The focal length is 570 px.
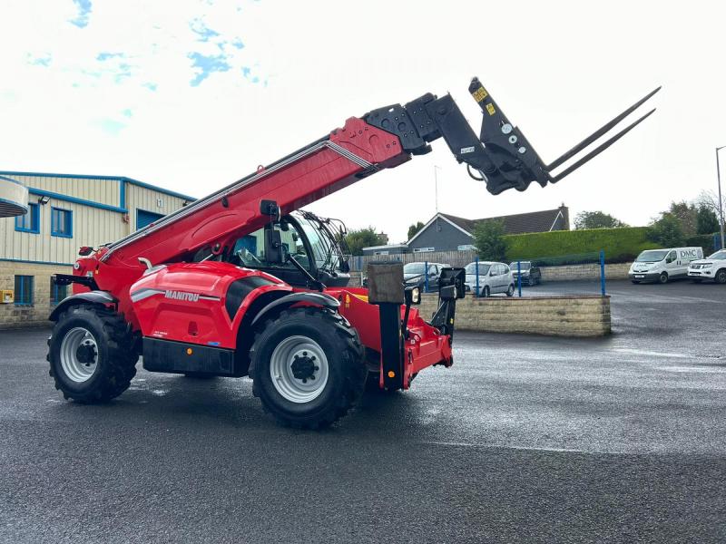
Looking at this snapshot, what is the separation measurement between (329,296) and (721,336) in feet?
39.7

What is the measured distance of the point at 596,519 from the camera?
3.27 m

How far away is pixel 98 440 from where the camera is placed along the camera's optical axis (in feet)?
16.6

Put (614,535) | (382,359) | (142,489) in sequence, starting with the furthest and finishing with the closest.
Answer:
(382,359), (142,489), (614,535)

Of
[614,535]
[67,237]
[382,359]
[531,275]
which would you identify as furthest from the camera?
[531,275]

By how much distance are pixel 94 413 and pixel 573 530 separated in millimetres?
5005

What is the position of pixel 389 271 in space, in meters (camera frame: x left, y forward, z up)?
(-0.24, 5.12, 0.00)

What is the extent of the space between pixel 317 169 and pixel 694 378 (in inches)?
241

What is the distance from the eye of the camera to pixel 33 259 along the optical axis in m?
20.7

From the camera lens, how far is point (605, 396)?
6.86 metres

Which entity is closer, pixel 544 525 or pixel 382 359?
pixel 544 525

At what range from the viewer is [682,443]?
474 cm

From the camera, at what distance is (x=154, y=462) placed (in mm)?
4430

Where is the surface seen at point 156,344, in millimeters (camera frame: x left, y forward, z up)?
(2225, 6129, -778)

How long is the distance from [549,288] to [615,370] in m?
22.4

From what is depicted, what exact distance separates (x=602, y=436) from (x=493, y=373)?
3.81 m

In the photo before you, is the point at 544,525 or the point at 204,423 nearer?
the point at 544,525

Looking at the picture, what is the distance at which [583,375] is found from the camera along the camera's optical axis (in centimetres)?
854

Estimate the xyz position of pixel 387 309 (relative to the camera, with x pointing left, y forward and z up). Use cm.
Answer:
(-23, 523, -35)

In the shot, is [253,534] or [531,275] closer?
[253,534]

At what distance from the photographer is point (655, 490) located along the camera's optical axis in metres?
3.69

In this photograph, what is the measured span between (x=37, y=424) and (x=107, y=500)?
98.4 inches

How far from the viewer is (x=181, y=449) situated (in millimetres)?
4785
